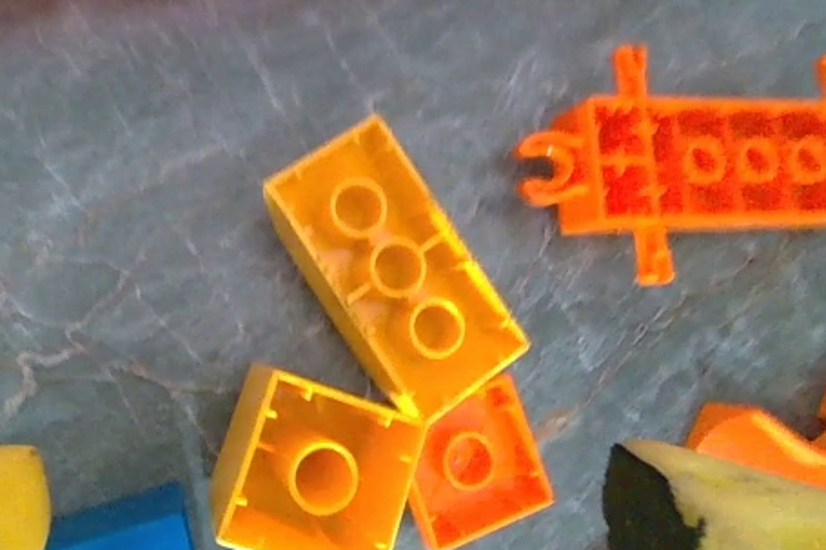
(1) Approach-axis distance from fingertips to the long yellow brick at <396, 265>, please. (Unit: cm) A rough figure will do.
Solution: ~7 cm
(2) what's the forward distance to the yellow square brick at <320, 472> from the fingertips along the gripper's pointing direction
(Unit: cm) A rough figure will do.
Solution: ~3 cm
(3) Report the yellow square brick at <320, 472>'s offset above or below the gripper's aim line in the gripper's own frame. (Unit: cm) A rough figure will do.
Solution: Down: 3 cm
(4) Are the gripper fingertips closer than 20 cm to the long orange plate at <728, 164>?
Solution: Yes
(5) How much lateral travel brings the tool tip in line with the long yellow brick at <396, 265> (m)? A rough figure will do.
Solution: Right: 0.02 m
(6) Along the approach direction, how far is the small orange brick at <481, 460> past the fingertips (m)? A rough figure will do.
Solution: ~0.06 m
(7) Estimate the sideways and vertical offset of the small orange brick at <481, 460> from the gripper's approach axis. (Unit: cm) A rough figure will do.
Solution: Right: 4 cm, down: 5 cm
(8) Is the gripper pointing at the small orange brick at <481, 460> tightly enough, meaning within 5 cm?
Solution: No
